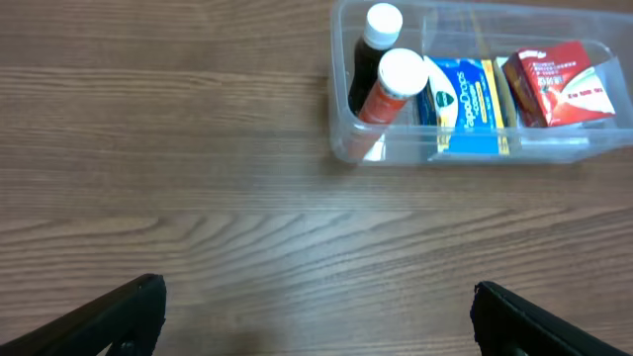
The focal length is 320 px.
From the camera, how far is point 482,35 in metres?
0.322

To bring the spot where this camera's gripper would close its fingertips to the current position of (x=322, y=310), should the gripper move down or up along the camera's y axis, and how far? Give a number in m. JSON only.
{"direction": "down", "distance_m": 0.087}

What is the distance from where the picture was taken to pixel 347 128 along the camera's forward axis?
25.2cm

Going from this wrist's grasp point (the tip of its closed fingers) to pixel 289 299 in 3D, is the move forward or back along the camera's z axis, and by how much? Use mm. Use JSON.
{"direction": "forward", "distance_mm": 197}

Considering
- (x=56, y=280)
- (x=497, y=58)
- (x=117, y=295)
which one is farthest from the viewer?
(x=497, y=58)

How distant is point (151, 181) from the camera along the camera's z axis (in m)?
0.309

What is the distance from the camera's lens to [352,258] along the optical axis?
1.019ft

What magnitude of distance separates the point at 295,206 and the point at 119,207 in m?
0.164

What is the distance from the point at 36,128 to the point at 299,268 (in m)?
0.290

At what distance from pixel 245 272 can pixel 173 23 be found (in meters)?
0.290

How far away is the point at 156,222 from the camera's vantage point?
0.978 feet

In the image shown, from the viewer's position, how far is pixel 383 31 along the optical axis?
0.823ft

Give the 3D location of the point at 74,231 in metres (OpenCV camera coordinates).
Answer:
(-0.219, 0.048, 0.287)

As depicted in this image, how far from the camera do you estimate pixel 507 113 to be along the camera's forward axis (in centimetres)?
33.4

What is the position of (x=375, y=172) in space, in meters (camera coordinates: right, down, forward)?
(0.061, -0.006, 0.340)

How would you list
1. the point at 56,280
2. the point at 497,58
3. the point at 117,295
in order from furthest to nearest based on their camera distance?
the point at 497,58 → the point at 56,280 → the point at 117,295

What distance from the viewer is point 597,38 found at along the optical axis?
0.327 metres

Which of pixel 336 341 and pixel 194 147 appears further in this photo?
pixel 194 147

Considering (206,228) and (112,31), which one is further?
(112,31)

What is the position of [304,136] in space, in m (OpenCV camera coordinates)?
(-0.014, -0.044, 0.343)

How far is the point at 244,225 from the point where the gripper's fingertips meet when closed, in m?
0.223

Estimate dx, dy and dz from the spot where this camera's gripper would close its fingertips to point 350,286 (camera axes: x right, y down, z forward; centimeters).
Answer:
(3.2, 6.8, 20.8)

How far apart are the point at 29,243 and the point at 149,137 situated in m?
0.136

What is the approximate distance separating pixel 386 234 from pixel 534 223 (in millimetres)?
169

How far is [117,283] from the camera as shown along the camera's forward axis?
0.915 ft

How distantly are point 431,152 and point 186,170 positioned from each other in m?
0.240
